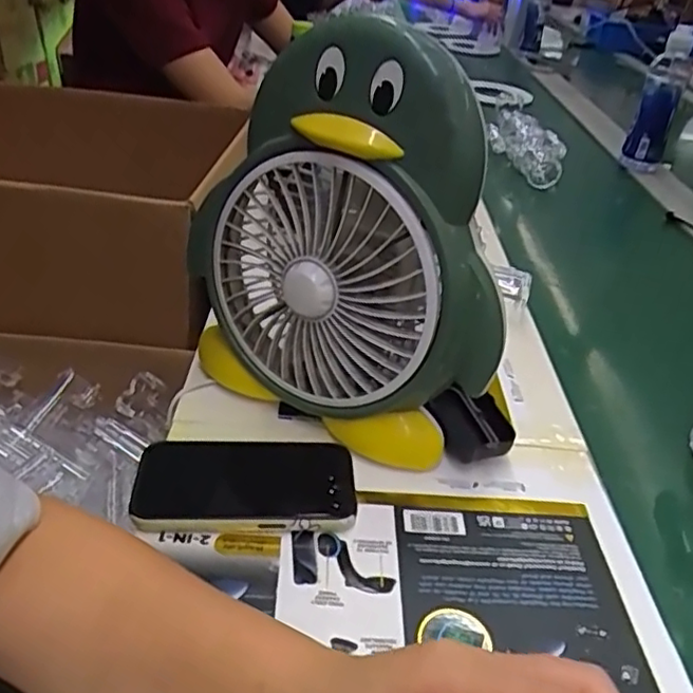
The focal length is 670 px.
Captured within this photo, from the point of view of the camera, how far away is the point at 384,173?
0.42m

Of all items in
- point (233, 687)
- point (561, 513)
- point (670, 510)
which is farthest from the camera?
point (670, 510)

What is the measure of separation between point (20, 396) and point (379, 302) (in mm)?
556

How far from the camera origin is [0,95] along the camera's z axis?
1.13m

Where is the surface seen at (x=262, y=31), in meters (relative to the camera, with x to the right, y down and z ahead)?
(-0.178, -0.666, 1.407)

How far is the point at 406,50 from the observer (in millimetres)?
395

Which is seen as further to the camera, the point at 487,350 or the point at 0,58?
the point at 0,58

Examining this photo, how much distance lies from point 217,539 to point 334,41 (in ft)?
1.07

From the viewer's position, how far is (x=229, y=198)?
1.599 ft

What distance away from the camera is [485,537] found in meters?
0.46

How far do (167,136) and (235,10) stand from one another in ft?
1.17

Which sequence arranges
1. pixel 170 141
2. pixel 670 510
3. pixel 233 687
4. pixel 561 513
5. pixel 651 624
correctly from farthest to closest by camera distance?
1. pixel 170 141
2. pixel 670 510
3. pixel 561 513
4. pixel 651 624
5. pixel 233 687

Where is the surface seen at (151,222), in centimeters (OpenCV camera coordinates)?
(-23.3, -14.9, 79.7)

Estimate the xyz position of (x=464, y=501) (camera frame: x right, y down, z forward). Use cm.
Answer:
(8.5, 11.2, 48.1)

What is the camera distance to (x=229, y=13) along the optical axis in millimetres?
1223

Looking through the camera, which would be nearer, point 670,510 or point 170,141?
point 670,510

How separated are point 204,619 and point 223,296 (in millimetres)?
275

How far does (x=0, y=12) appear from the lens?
2.26 m

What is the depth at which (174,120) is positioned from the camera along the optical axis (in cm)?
110.3

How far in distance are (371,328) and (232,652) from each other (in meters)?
0.23

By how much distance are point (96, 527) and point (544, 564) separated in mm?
282

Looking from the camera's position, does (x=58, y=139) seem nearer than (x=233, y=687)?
No

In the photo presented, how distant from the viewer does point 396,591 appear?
41.5 centimetres
